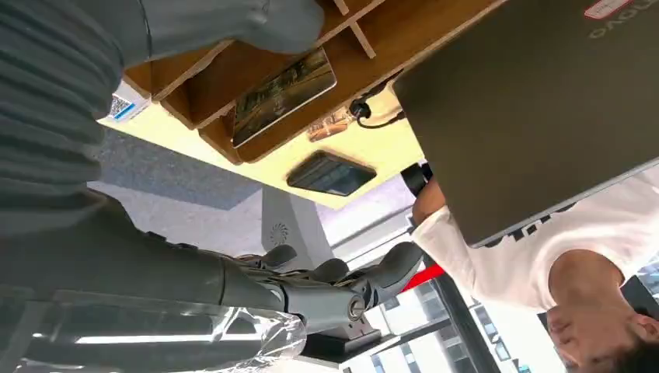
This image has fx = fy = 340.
1. Work out whether the card at 284,93 or the spot at 345,221 is the more distant one.
spot at 345,221
2. Determine whether the spot at 190,119 is positioned at a distance of less than 10 inches from the camera. Answer yes or no.
yes
3. How far from the camera would you say the spot at 361,23 is (inches)? Leave out the unit.
7.3
4. Along the viewing direction, how far away is the spot at 252,74 (inches)? Leave out the unit.
6.8
5. The spot at 372,29 is how far from the camera (inches)? Leave out the unit.
7.2
6. Is the separation between the spot at 190,100 and the camera under 3 inches? Answer yes or no.
no
